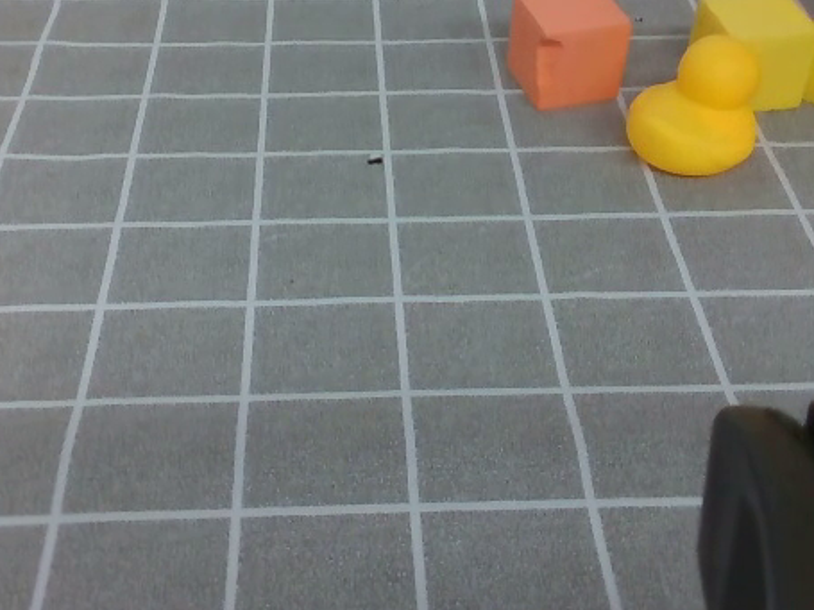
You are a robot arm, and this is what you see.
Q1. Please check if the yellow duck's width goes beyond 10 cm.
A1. No

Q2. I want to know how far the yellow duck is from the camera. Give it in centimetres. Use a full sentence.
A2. From where the picture was taken, the yellow duck is about 40.1 cm away.

